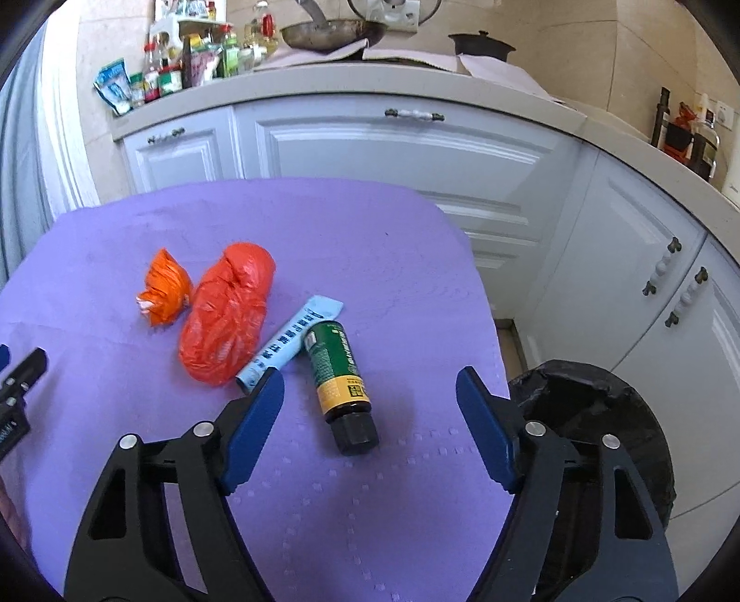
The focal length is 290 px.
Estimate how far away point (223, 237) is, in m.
0.25
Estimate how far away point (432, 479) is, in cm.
11.2
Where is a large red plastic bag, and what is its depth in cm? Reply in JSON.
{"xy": [219, 337], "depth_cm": 13.4}
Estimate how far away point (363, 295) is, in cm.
20.0
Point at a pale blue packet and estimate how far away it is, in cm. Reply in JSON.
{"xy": [283, 346], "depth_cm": 14.9}
